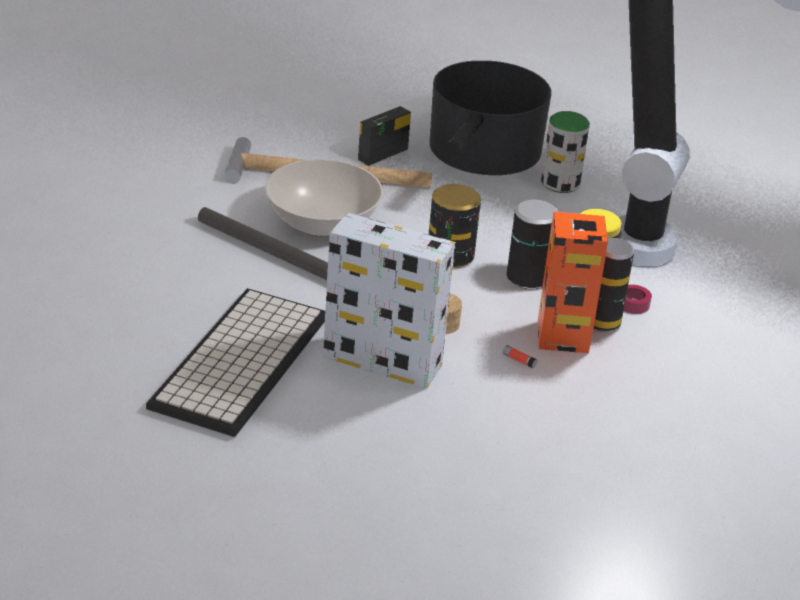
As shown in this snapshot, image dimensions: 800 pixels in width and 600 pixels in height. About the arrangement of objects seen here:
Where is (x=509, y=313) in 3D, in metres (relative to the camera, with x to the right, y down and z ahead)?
(0.161, 0.020, 2.370)

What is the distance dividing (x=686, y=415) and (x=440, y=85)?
0.834 m

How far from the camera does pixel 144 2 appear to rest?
315.8 cm

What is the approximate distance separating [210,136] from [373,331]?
2.287 feet

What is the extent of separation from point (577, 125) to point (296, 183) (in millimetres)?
463

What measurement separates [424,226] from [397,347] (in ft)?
1.336

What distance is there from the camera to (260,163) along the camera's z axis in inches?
103.99

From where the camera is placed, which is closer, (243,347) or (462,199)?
(243,347)

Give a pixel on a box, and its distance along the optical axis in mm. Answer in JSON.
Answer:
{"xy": [387, 299], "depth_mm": 2153}

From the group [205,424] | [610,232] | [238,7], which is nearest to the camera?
[205,424]

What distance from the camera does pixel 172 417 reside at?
211.4 centimetres

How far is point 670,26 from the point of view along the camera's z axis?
2.323 meters

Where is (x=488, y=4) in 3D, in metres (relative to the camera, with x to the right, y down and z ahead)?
(0.179, -0.597, 3.266)

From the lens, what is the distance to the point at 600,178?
2.717m

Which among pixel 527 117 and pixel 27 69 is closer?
pixel 527 117

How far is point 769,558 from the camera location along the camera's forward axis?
6.485ft

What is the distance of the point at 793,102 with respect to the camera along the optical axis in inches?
118.18

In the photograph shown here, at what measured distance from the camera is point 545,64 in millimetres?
3059
